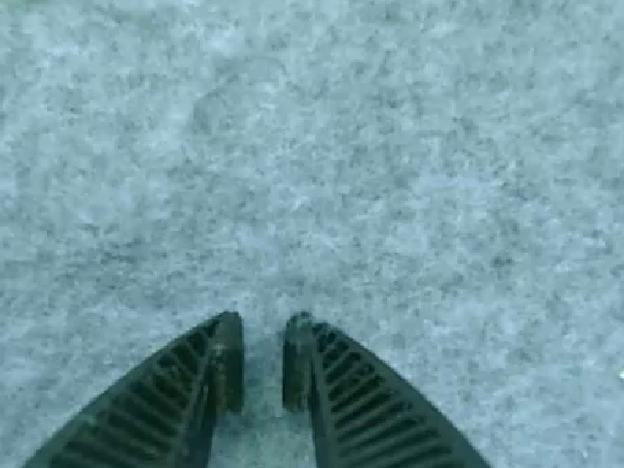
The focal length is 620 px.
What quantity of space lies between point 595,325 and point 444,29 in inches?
2.64

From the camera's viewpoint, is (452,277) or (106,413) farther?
(452,277)

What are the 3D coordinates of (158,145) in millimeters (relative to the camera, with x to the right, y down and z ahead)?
(-30, -17, 119)

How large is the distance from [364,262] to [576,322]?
44 millimetres

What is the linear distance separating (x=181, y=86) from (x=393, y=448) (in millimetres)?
76

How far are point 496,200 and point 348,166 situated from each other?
0.101 ft

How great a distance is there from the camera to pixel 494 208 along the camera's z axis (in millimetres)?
126

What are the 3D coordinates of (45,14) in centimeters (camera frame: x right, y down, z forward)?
(-5.2, -4.3, 11.8)

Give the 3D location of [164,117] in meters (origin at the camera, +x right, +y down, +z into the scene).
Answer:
(-0.029, -0.023, 0.119)

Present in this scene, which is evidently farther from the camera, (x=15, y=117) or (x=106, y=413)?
(x=15, y=117)

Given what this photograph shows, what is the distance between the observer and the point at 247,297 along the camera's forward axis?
0.397 ft

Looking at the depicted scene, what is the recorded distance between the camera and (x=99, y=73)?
0.388ft

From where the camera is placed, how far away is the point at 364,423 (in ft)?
0.31

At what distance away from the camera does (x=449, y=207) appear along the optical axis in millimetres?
125

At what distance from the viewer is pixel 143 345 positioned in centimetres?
11.9

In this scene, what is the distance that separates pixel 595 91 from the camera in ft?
0.42

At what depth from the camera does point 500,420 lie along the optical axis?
0.13 metres

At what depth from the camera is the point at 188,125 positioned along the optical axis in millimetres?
120

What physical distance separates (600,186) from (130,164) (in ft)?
0.31

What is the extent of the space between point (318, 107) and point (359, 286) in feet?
0.12
